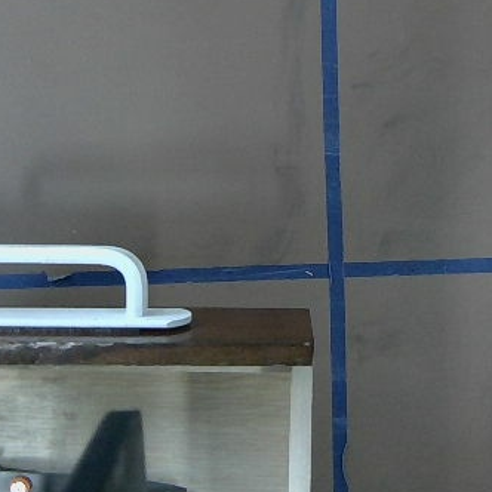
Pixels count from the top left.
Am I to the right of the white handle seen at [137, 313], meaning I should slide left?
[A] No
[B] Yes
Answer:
[B] Yes
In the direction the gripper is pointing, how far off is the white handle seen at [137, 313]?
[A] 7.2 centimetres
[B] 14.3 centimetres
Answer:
[B] 14.3 centimetres
